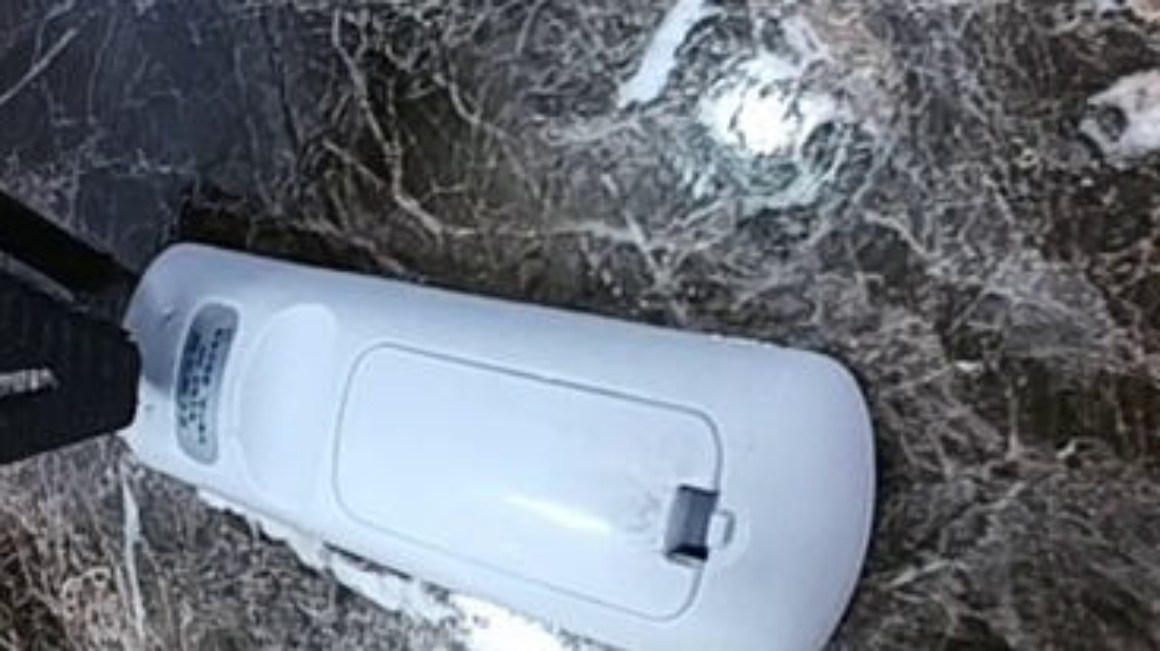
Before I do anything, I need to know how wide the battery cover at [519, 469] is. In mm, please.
27
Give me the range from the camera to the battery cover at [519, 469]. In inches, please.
5.6
